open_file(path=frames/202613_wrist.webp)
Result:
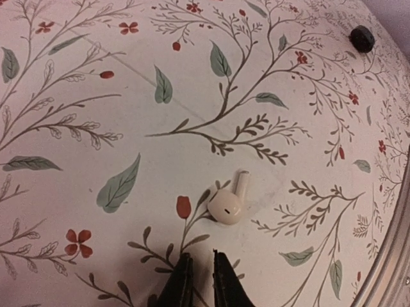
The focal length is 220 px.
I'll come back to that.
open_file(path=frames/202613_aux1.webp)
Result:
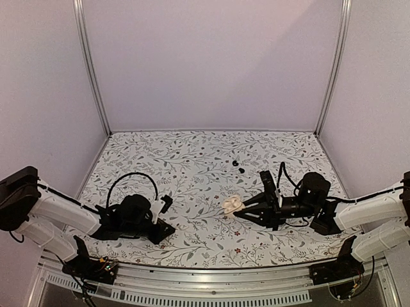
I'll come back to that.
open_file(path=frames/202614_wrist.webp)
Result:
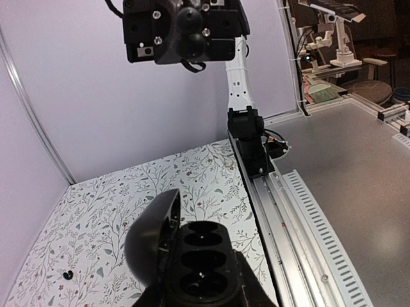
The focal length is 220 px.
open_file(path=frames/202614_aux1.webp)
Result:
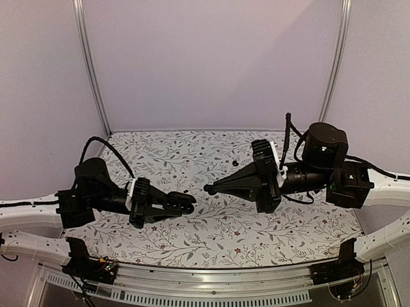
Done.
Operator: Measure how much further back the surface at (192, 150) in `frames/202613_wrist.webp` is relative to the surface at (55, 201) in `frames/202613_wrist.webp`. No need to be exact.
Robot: 3 cm
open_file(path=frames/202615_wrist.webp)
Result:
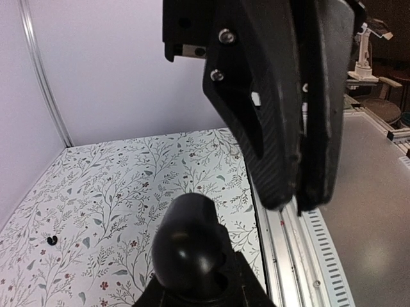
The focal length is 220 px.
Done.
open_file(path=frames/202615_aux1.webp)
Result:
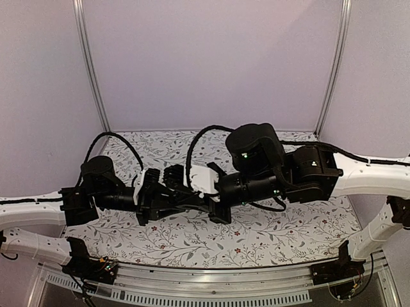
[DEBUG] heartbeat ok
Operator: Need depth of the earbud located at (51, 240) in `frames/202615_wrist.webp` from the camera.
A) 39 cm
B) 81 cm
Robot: A)
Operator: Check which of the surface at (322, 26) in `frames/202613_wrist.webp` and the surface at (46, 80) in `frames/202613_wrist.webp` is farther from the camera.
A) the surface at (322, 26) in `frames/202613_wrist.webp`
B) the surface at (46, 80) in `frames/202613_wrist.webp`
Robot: A)
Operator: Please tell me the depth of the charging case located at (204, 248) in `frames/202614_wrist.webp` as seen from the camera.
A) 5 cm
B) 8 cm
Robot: B)
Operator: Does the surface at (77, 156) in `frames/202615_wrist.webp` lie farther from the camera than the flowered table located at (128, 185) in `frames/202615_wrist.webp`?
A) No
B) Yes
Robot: B)
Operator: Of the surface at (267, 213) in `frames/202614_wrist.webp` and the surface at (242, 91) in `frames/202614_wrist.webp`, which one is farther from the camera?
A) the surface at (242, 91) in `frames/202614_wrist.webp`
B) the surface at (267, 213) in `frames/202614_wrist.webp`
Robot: A)
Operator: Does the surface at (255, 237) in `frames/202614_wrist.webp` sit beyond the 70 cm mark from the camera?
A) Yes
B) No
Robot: B)
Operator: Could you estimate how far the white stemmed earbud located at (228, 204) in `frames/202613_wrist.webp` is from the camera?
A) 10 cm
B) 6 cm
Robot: A)
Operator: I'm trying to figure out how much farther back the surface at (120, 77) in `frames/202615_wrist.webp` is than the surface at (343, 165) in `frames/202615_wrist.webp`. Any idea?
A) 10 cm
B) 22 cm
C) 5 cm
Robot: B)
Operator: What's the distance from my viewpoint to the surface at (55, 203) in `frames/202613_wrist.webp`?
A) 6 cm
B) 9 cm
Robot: B)
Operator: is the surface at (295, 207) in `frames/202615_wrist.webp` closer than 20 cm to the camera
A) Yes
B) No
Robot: B)
